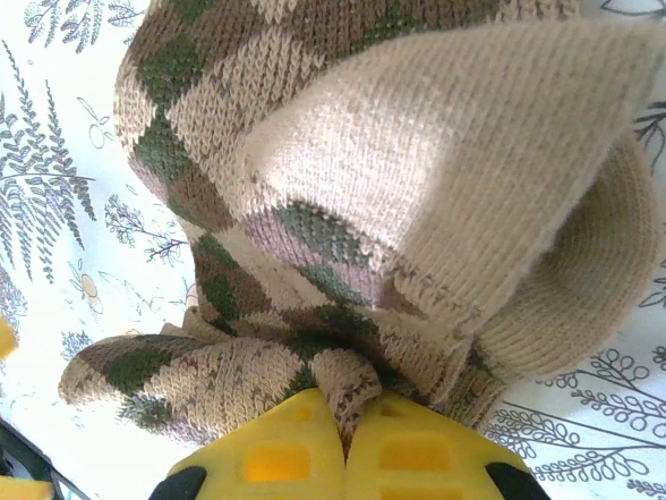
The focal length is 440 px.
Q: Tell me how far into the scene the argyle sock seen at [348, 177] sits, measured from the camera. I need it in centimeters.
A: Approximately 5.7 centimeters
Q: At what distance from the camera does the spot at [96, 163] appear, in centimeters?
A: Approximately 14.7 centimeters
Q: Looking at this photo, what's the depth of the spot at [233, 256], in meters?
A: Approximately 0.101 meters
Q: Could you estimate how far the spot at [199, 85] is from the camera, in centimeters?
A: Approximately 7.6 centimeters
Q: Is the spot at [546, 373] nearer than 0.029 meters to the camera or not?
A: No
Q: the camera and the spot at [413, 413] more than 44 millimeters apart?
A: Yes
